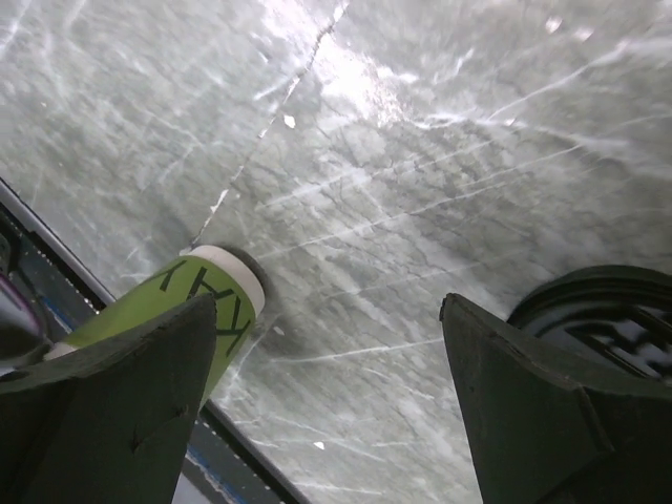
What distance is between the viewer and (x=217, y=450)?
1.314ft

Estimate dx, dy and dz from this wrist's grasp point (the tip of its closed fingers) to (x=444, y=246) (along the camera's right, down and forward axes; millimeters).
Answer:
(55, -20, 53)

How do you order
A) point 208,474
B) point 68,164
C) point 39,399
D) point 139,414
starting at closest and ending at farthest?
point 39,399 < point 139,414 < point 68,164 < point 208,474

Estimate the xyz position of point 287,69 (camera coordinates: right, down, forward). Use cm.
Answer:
(-2.7, -8.7, 19.9)

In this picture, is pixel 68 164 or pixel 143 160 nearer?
pixel 143 160

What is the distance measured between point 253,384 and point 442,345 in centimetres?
16.8

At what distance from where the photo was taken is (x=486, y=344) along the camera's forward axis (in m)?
0.103

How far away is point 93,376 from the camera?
3.03 inches

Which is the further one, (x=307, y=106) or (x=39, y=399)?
(x=307, y=106)

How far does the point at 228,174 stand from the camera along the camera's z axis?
0.244m

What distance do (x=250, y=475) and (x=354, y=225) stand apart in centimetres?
30.1

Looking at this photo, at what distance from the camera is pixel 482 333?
10.6 centimetres

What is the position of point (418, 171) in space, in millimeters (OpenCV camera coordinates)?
(35, -36, 192)

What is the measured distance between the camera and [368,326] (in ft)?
0.807

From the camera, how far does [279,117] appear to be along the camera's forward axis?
0.212 metres

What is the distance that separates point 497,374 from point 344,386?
196 millimetres

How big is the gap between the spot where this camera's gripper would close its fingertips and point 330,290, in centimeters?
9.8

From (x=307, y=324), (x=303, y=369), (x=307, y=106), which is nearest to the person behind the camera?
(x=307, y=106)

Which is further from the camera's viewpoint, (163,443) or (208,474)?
(208,474)

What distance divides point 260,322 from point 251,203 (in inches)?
3.54

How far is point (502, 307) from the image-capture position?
0.662 ft

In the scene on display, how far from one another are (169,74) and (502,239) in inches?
7.88

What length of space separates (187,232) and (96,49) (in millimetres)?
123

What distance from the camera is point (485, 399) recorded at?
0.105 metres

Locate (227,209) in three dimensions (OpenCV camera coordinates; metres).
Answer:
(-0.072, -0.025, 0.256)

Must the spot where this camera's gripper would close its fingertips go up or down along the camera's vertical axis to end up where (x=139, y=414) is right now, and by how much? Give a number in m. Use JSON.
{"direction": "down", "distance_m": 0.019}

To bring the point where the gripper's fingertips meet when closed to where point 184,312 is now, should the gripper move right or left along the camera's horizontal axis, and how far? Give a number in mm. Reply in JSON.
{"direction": "left", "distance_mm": 41}
